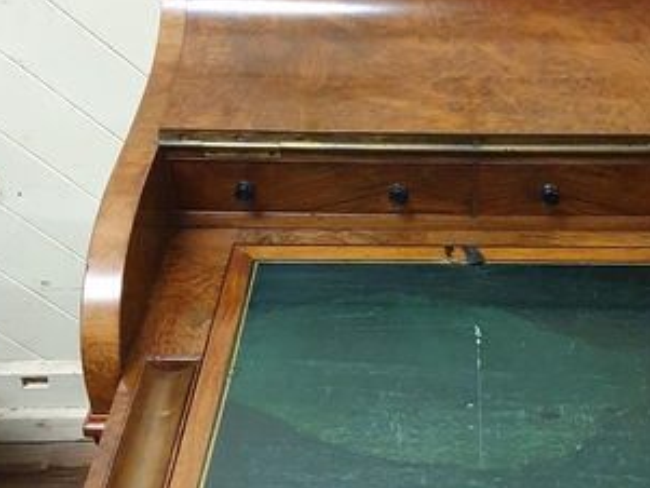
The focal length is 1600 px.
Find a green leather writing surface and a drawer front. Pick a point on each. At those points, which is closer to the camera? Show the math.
Green leather writing surface: pixel (465, 422), depth ≈ 109.1 cm
Drawer front: pixel (320, 186), depth ≈ 123.4 cm
Comparison: 109.1 < 123.4
Closer: green leather writing surface
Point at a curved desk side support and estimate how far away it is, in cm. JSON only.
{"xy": [132, 223], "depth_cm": 113.8}
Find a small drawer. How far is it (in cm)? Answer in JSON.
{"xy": [627, 188], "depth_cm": 124.3}
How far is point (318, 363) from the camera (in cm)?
112.8
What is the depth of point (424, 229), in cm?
124.9
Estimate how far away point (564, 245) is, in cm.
124.1
